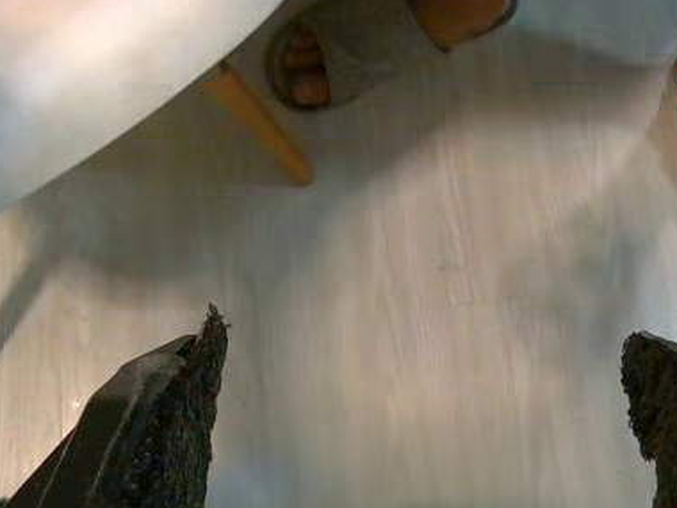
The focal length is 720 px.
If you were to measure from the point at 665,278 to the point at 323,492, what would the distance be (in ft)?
1.25

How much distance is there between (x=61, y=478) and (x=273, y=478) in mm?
586

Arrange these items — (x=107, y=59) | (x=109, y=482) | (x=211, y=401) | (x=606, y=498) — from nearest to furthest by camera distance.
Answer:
(x=109, y=482) → (x=211, y=401) → (x=107, y=59) → (x=606, y=498)

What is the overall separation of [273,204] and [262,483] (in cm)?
25.4

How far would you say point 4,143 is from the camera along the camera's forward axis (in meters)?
0.29

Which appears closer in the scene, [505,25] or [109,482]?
[109,482]

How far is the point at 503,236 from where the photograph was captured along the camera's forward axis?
69.3 centimetres

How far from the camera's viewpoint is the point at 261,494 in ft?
2.06

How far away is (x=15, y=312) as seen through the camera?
64.6cm

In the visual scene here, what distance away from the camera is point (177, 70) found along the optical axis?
0.31m

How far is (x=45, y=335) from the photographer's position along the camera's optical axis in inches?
25.33

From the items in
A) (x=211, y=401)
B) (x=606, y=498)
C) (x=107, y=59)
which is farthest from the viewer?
(x=606, y=498)

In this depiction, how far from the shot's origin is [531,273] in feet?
2.25

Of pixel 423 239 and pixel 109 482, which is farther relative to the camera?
pixel 423 239

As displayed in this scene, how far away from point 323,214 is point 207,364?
579mm

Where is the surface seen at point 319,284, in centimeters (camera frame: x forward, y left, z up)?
(66.7, 1.7, -2.8)

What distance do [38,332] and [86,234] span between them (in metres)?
0.10

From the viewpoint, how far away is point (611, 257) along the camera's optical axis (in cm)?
68.8

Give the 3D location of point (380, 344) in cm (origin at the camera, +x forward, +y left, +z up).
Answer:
(66.1, -3.9, -8.4)

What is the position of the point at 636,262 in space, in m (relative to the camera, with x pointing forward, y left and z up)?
(0.684, -0.288, -0.009)

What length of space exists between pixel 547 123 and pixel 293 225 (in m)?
0.27

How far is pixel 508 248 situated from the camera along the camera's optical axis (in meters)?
0.69
